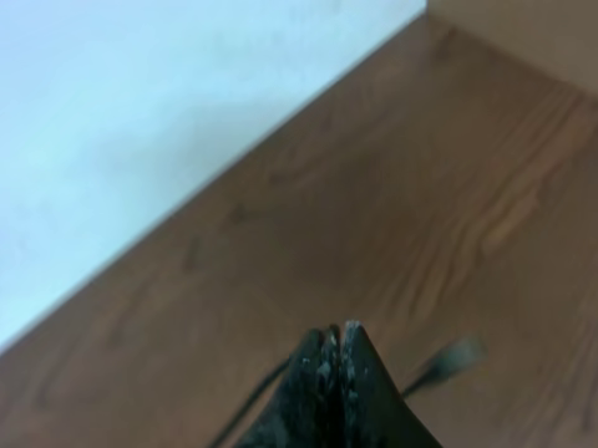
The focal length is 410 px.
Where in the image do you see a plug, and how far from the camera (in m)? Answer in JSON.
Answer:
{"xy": [454, 359], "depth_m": 0.423}

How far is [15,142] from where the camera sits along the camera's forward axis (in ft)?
1.340

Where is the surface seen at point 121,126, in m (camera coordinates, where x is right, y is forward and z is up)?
(-0.197, 0.463, 0.109)

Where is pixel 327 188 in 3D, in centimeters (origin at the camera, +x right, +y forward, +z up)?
(4.0, 55.7, 4.9)

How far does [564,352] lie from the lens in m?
0.398

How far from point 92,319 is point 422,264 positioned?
436mm

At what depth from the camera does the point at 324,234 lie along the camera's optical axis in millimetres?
527

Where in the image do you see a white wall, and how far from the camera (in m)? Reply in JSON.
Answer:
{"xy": [117, 125], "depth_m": 0.459}

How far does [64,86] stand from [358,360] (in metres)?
0.437

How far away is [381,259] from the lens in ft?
1.616

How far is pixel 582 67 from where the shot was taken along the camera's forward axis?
1.663ft

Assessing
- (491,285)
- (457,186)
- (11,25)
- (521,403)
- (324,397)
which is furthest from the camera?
(457,186)

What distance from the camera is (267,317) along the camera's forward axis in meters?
0.495

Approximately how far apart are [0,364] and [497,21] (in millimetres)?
832

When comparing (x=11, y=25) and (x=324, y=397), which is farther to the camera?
(x=11, y=25)

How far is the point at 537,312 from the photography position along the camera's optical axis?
421mm

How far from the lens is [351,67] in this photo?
2.114 ft

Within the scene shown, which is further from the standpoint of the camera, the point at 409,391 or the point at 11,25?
the point at 409,391

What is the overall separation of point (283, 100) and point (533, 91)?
0.357m
